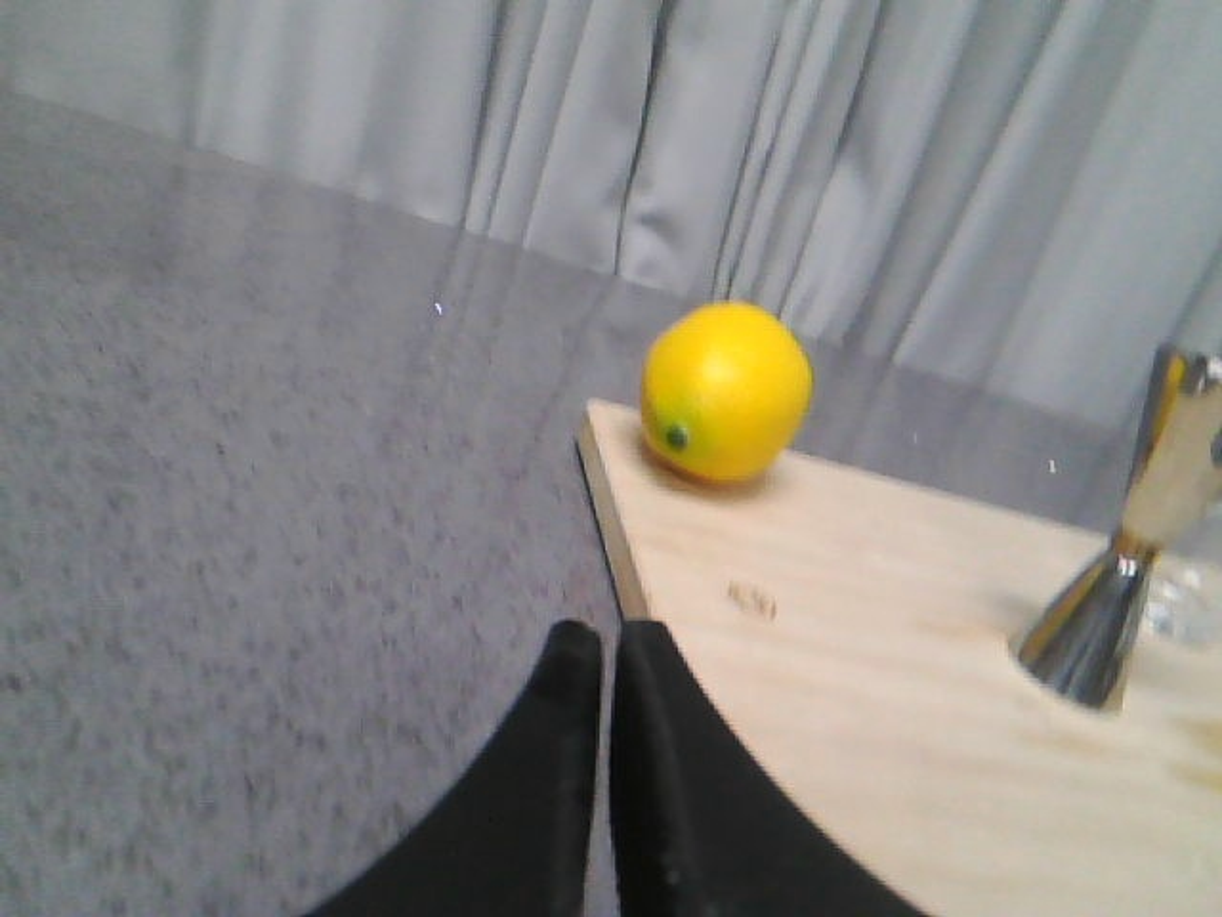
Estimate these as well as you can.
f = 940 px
To push the steel jigger off the farther of the photo's left and right edges, which side of it do I poke, left or right? Return JSON.
Answer:
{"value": "right"}
From the camera's viewpoint, would 'go right of the lemon' be a good hint for finding the steel jigger? Return JSON.
Answer:
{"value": "yes"}
